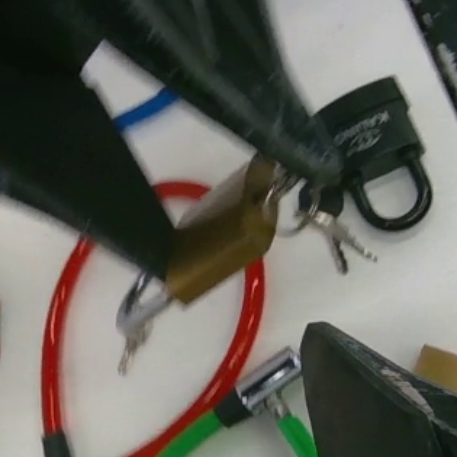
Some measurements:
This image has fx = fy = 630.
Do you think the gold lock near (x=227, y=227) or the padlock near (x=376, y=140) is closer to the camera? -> gold lock
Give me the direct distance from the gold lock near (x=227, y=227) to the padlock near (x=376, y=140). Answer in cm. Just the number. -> 23.4
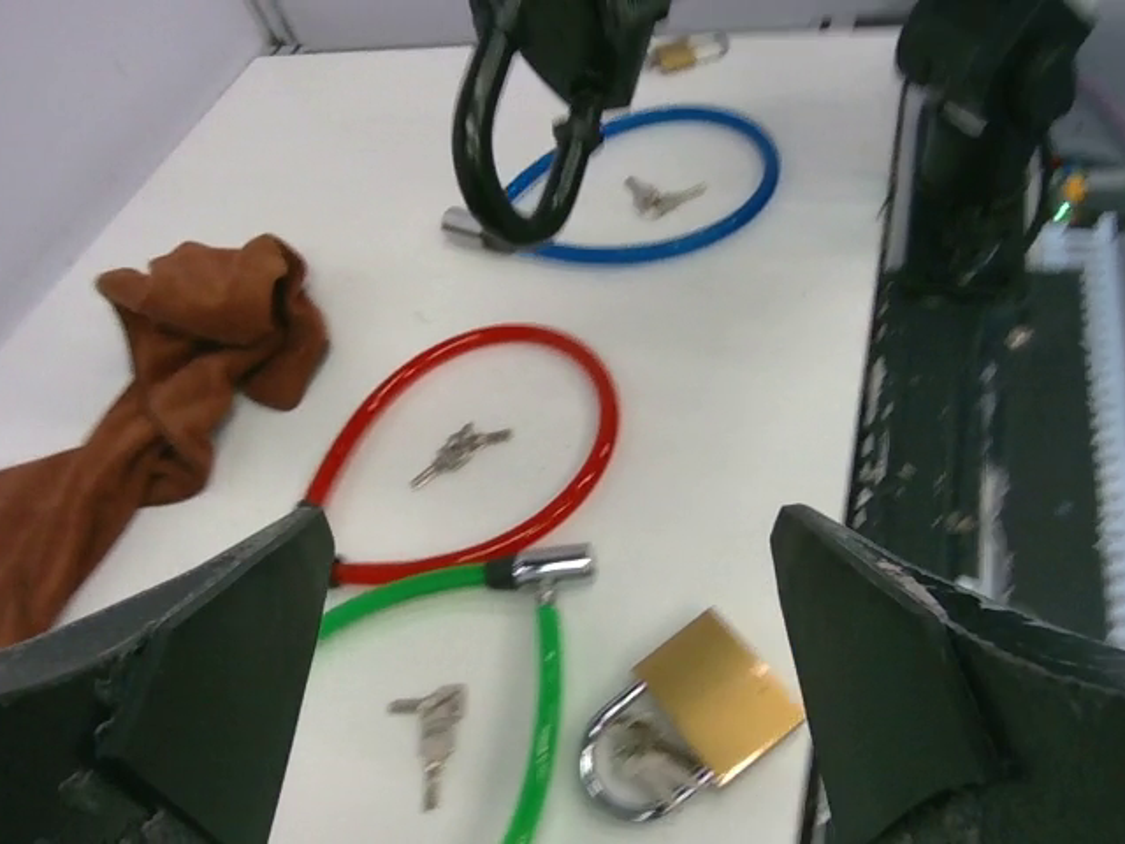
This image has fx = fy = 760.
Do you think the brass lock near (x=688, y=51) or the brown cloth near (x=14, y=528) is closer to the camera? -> brown cloth
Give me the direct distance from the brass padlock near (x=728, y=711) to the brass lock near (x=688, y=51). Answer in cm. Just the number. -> 57.0
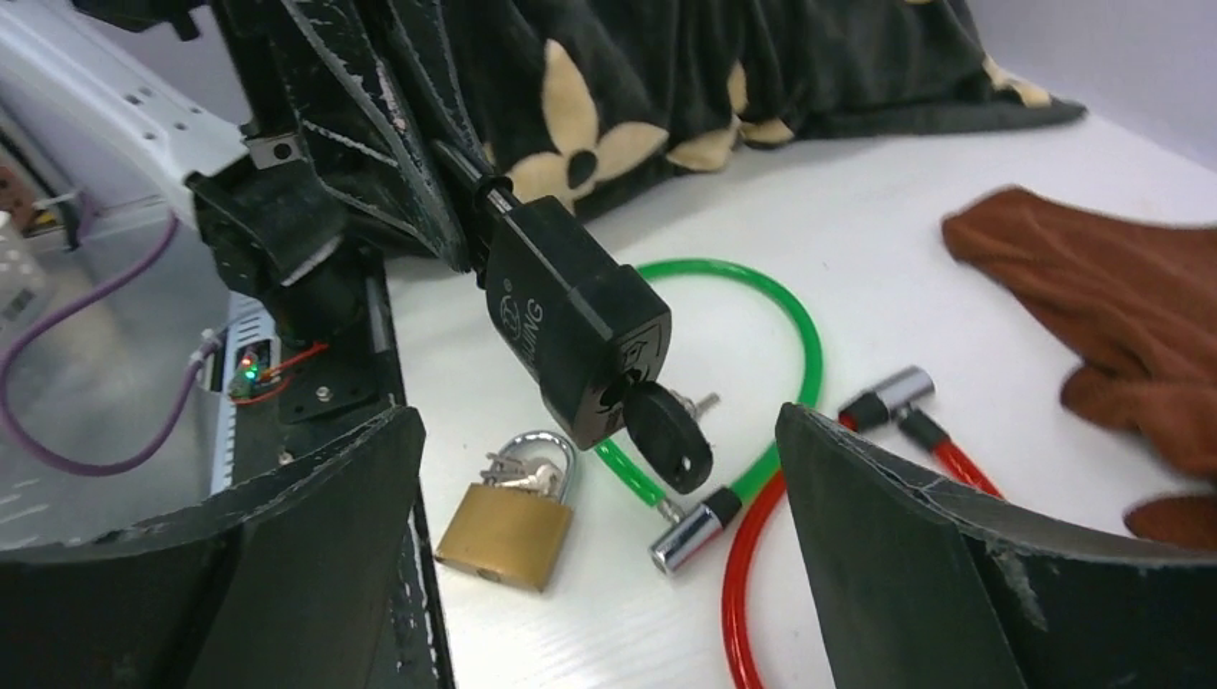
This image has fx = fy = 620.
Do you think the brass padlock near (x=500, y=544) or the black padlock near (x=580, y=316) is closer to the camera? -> black padlock
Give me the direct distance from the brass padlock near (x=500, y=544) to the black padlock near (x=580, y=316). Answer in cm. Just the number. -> 24.5
